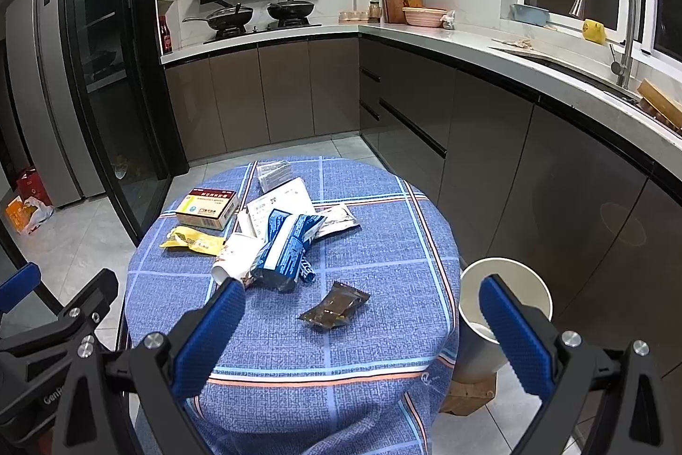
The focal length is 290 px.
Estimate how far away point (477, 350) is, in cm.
42.5
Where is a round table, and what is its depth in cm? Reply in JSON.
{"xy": [288, 358], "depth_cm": 29.0}
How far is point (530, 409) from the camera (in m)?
0.599
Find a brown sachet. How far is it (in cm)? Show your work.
Location: (335, 304)
Edges: (324, 297), (349, 322)
Size in the image = sqrt((349 - 324)^2 + (322 - 297)^2) = 35 px
Physical size: about 4.2 cm
Distance = focal length * physical size / size in the image = 290 * 4.2 / 35 = 34.8 cm
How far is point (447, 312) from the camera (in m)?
0.343
